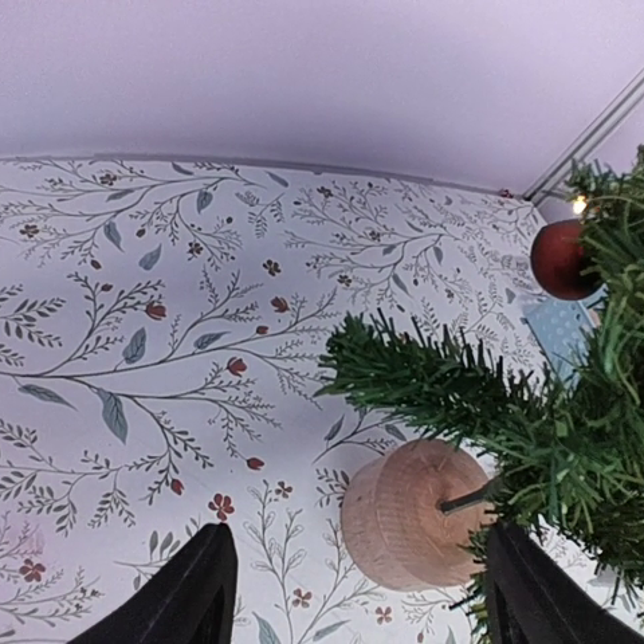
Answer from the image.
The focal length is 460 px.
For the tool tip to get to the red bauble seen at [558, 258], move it 11cm right, 1cm up and 17cm forward.
